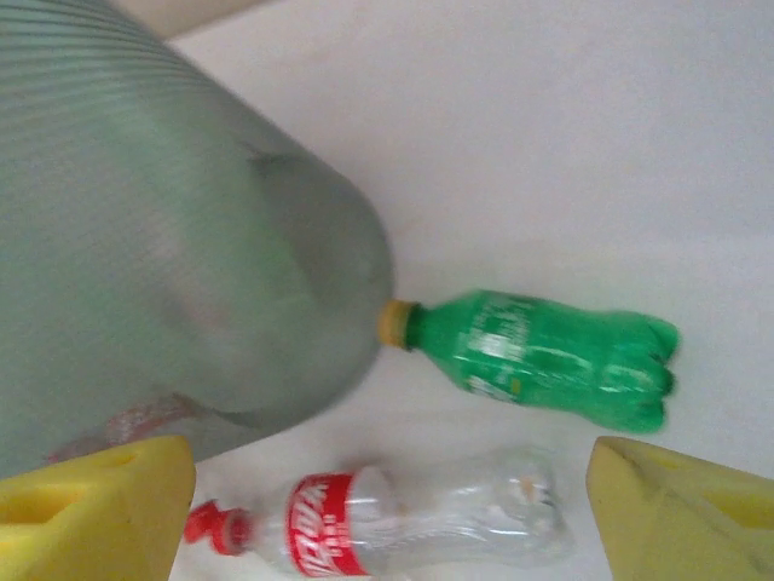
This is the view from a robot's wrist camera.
**Question:** Suppose the red-capped bottle at pixel (400, 521) stays put and the green bottle at pixel (550, 357) gets nudged away from it. Seen from the camera, does the green bottle at pixel (550, 357) slide left or right?
**Answer:** right

**Question:** Swiping on a touchscreen showing this image from the red-capped bottle at pixel (400, 521) straight over to the green bottle at pixel (550, 357), would the swipe go right or left?
**Answer:** right

**Question:** Once the picture is rotated 180 degrees, which would have the larger top-origin y pixel value, the red-capped bottle at pixel (400, 521) or the green bottle at pixel (550, 357)?
**Answer:** the green bottle

